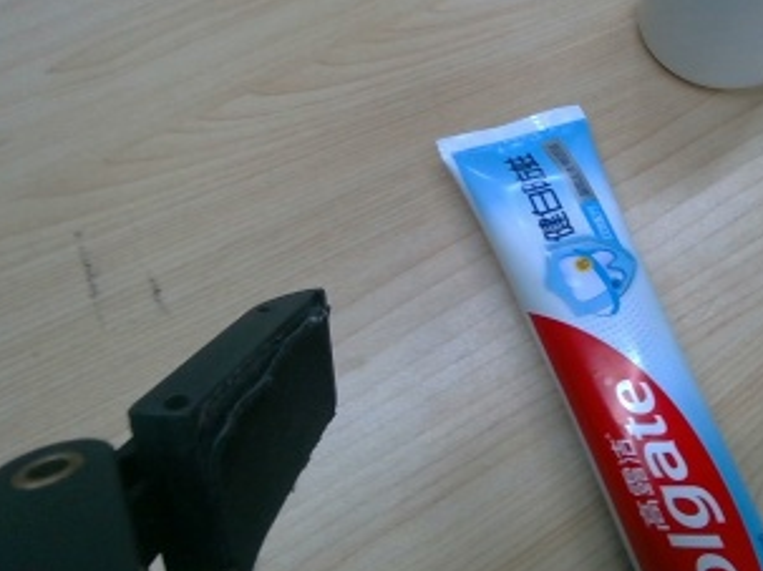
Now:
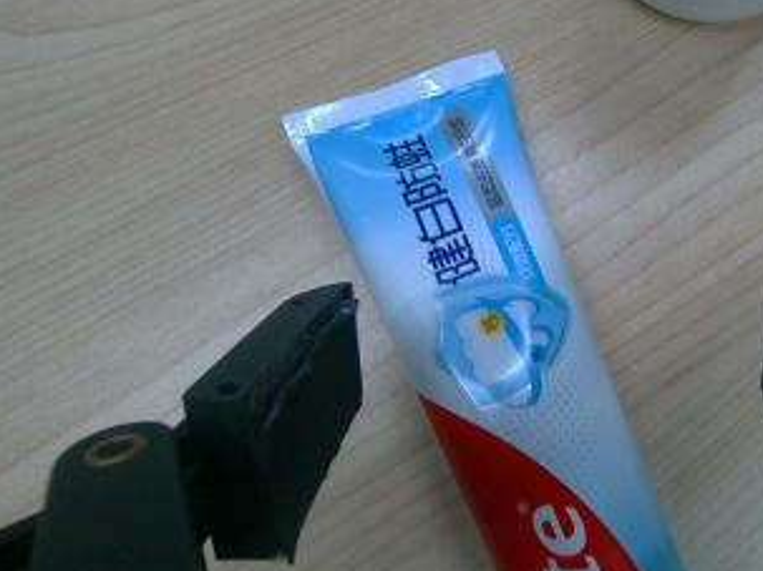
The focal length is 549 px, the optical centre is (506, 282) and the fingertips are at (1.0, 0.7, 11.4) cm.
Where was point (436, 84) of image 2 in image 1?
[541, 123]
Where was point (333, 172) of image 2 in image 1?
[472, 173]
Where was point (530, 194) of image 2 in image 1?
[606, 190]
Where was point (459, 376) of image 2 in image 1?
[562, 296]
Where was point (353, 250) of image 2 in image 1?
[487, 220]
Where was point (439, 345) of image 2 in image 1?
[548, 277]
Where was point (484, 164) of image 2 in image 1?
[575, 169]
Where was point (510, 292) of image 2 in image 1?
[595, 246]
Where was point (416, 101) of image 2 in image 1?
[527, 133]
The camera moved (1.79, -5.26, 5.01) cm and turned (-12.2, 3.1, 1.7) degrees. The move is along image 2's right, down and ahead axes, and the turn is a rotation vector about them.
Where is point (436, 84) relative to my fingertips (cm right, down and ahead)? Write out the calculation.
Same point in image 1: (541, 123)
Lens distortion: small
Corrected for the turn = (541, 123) rotated by (12.2, -3.1, -1.7) degrees = (506, -14)
Parallax in y = -14 - 84 = -98 px
Pixels from centre = -14 - 282 = -296 px
Depth = (focal length × move down - pixels from centre × move ahead) / parallax = (549 × (-5.26) - (-296) × 5.01) / (-98) = (-2887.74 - (-1482.96)) / (-98) = -1404.78 / (-98) = 14.3 cm
Right of the camera = (x - centre x) × depth / focal length = (436 - 506) × 14.3 / 549 = -1.8 cm
Down from the camera = (y - centre y) × depth / focal length = (84 - 282) × 14.3 / 549 = -5.2 cm
From the fingertips = (right, down, depth) - fingertips = (-1.8, -5.2, 14.3) - (1.0, 0.7, 11.4) = (-2.8, -5.9, 2.9) cm
Between the fingers? no
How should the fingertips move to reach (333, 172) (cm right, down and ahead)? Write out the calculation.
Same point in image 1: (472, 173)
Lens distortion: small
Corrected for the turn = (472, 173) rotated by (12.2, -3.1, -1.7) degrees = (433, 45)
Parallax in y = 45 - 172 = -127 px
Pixels from centre = 45 - 282 = -237 px
Depth = (focal length × move down - pixels from centre × move ahead) / parallax = (549 × (-5.26) - (-237) × 5.01) / (-127) = (-2887.74 - (-1187.37)) / (-127) = -1700.37 / (-127) = 13.4 cm
Right of the camera = (x - centre x) × depth / focal length = (333 - 506) × 13.4 / 549 = -4.2 cm
Down from the camera = (y - centre y) × depth / focal length = (172 - 282) × 13.4 / 549 = -2.7 cm
From the fingertips = (right, down, depth) - fingertips = (-4.2, -2.7, 13.4) - (1.0, 0.7, 11.4) = (-5.2, -3.4, 2.0) cm
Between the fingers? no
